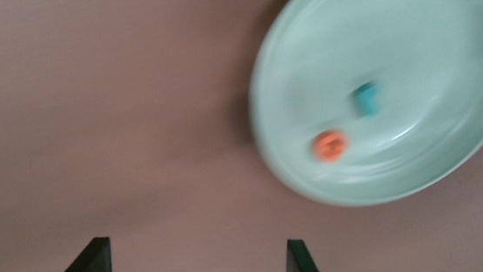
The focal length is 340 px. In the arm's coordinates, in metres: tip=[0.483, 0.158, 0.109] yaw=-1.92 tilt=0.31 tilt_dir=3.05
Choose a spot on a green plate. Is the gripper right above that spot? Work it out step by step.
Green plate: pixel (382, 53)
Spot straight below the gripper: (196, 143)
Offset right in the image ≈ 0.139 m
Offset up in the image ≈ 0.069 m
Image right, in the arm's axes = (cos(yaw), sin(yaw)) = (cos(-1.92), sin(-1.92)) = (-0.342, -0.940)
Image up, in the arm's axes = (-sin(yaw), cos(yaw)) = (0.940, -0.342)
Move = offset right · image right + offset up · image up = 0.139 · (-0.342, -0.940) + 0.069 · (0.940, -0.342) = (0.017, -0.154) m
Goal = tip + move = (0.483, 0.158) + (0.017, -0.154) = (0.500, 0.004) m
Distance to move = √(0.017² + (-0.154)²) = 0.155 m
Lined up (within 0.02 m)? 0.155 ≥ 0.02, so no
